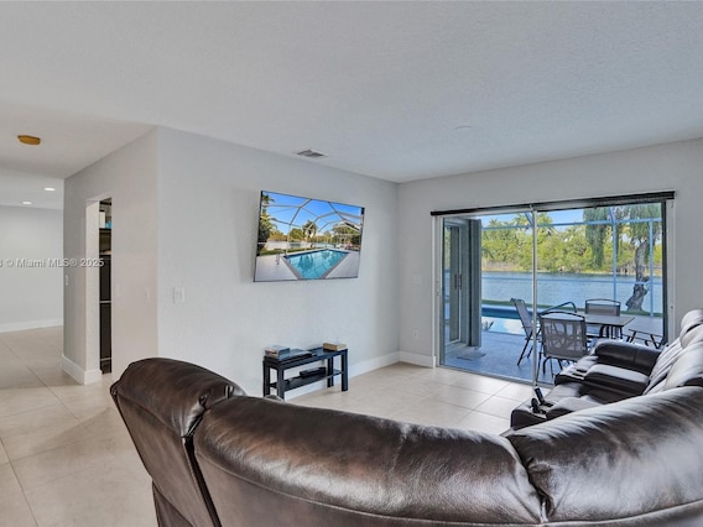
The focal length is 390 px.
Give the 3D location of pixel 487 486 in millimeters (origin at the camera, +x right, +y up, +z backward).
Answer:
(234, -387, -684)

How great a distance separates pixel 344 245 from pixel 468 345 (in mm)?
2369

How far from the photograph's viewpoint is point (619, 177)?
3.84 m

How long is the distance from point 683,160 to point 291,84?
3504 mm

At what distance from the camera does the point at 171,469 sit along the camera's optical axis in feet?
3.64

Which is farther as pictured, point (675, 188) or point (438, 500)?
point (675, 188)

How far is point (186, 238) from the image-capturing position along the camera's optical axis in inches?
128

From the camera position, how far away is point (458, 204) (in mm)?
4927

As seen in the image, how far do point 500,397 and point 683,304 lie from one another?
1812 millimetres

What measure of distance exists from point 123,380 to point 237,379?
2.42m

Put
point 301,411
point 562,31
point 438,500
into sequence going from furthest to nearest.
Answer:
point 562,31 > point 301,411 > point 438,500

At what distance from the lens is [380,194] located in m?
5.23

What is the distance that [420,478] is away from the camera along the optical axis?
69 centimetres

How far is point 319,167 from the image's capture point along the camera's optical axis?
14.4 ft

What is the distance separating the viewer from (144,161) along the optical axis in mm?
3254

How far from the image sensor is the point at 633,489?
719 millimetres

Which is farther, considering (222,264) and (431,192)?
(431,192)

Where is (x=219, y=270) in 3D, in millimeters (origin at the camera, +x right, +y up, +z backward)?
(-1183, -61, -3466)

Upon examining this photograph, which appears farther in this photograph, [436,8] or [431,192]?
[431,192]

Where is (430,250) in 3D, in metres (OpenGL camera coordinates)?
(1.04, 0.17, -5.22)

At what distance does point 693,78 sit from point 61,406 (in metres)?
5.45

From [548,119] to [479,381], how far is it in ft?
9.65

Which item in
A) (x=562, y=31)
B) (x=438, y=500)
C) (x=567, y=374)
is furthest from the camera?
(x=567, y=374)
